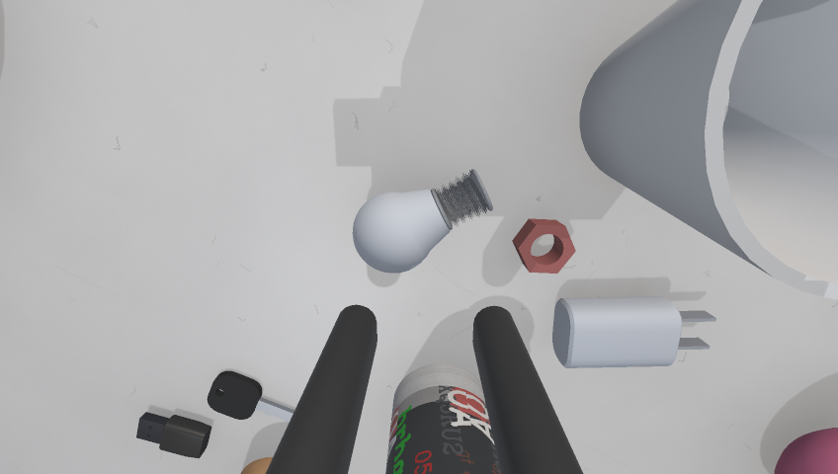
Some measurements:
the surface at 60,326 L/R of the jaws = left
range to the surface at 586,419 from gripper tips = 10.7 cm
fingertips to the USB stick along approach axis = 2.0 cm
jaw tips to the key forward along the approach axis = 2.5 cm
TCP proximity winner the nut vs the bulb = the bulb
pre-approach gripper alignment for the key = left: 8.4 cm, down: 5.2 cm
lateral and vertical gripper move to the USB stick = left: 11.5 cm, down: 6.8 cm
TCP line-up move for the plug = right: 7.5 cm, down: 0.7 cm
